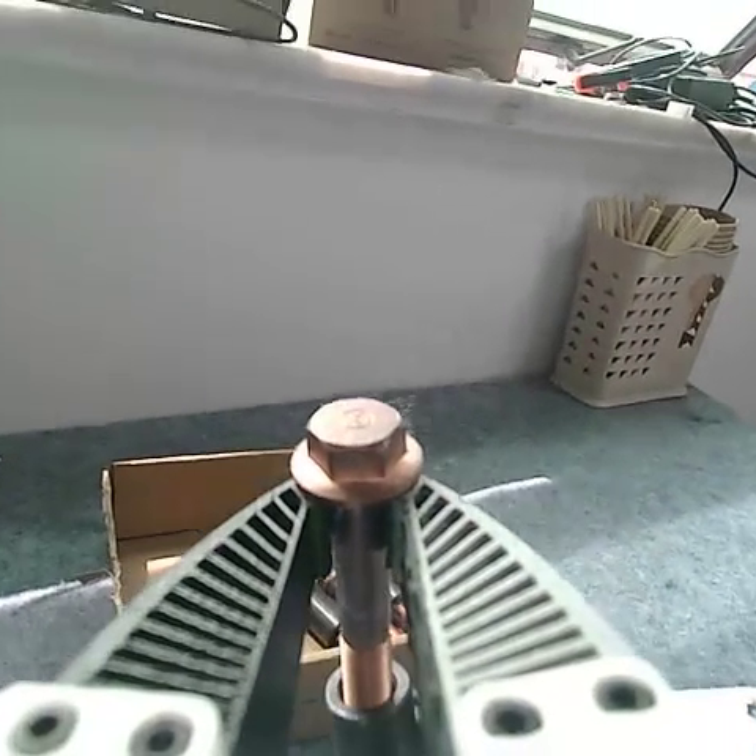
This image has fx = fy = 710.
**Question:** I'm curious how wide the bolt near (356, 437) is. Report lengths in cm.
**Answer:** 1.6

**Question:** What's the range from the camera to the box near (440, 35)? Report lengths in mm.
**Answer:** 522

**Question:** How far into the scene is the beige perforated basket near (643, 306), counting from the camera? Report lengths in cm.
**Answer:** 63.4

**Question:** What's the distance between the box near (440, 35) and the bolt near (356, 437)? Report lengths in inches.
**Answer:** 19.1

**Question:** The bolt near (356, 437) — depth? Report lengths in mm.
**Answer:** 116

